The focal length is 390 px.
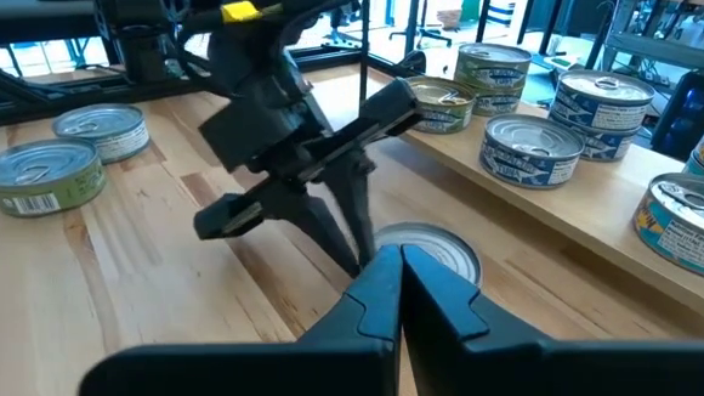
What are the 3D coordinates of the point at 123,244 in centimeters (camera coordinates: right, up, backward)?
(-18.3, -3.7, -32.4)

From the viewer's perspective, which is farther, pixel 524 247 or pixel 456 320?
pixel 524 247

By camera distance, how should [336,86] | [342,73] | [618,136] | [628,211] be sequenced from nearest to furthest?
[628,211], [618,136], [336,86], [342,73]

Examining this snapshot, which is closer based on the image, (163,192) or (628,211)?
(628,211)

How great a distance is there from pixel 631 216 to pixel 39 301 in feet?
1.443

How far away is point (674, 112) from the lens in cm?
229.3

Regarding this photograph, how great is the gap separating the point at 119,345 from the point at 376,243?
0.629 feet

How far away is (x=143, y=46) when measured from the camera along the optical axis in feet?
1.759

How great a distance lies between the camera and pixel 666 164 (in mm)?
379

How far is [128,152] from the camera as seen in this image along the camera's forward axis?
42.9cm

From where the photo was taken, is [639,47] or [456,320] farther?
[639,47]

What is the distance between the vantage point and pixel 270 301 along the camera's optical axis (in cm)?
28.2

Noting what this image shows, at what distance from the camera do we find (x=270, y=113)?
22.1 cm

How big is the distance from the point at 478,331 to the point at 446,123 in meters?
0.366

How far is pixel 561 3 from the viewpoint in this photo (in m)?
3.312

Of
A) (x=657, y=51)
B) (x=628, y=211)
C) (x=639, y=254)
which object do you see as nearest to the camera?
(x=639, y=254)

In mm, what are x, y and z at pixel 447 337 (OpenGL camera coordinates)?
(16, -23, -65)

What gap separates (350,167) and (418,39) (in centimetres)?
383.1

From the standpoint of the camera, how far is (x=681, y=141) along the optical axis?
2296mm

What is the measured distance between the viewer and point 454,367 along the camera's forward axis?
62 millimetres

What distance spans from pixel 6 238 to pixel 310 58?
51.6cm

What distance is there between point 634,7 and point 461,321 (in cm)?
351.5

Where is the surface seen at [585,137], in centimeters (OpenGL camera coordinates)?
(22.3, 5.7, -36.7)
